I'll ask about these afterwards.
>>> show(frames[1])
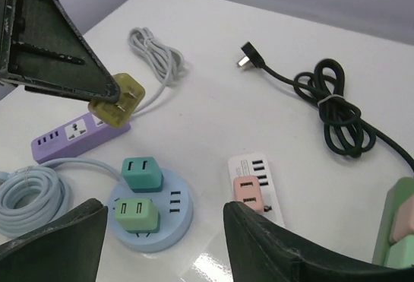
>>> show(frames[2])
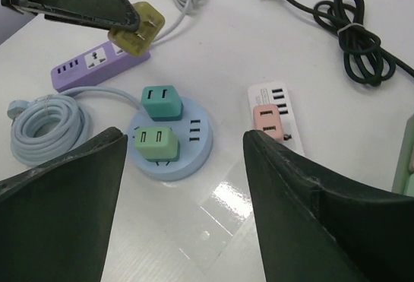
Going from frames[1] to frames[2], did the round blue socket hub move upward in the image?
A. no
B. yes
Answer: B
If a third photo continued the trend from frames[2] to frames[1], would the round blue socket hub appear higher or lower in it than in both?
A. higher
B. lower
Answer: B
